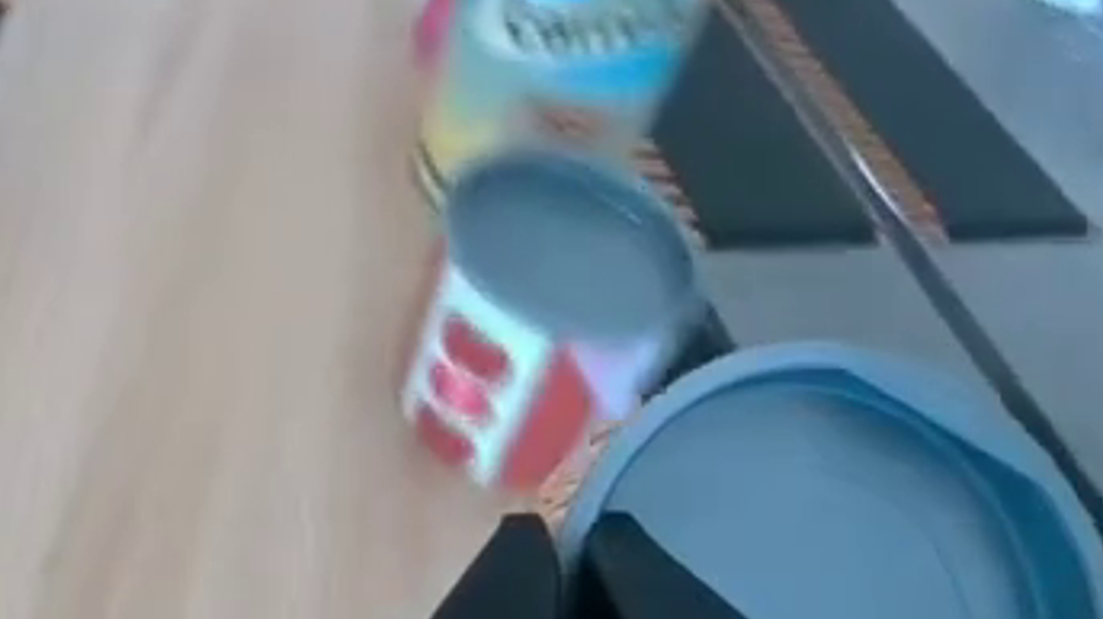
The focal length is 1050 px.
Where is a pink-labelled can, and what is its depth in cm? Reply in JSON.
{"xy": [569, 296], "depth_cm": 22.2}
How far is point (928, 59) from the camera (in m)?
2.419
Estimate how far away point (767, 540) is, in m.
0.117
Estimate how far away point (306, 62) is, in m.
0.339
